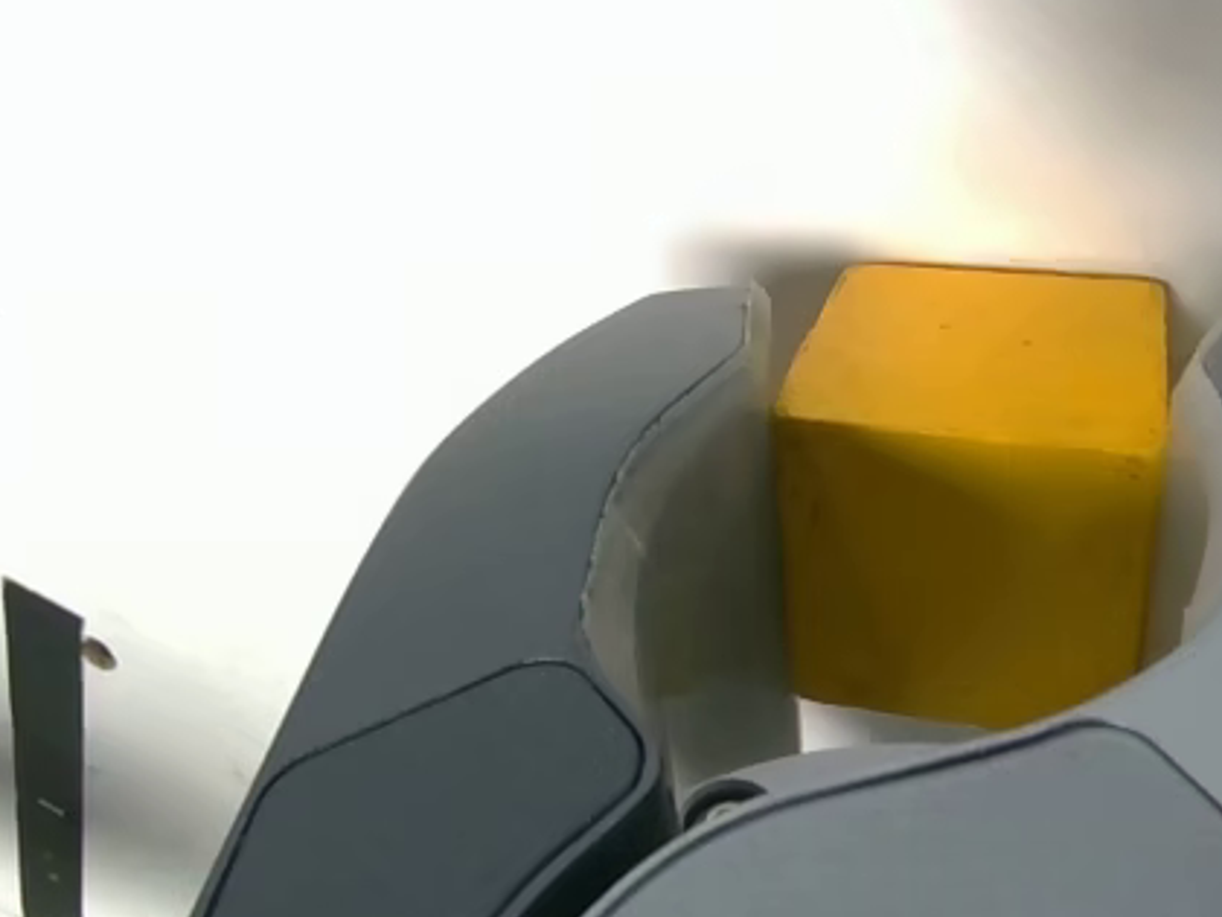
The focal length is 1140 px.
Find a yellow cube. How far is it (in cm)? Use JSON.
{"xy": [973, 531], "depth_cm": 11.6}
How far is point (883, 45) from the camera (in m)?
0.14
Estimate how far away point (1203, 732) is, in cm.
6.2
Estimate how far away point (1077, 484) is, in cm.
11.0
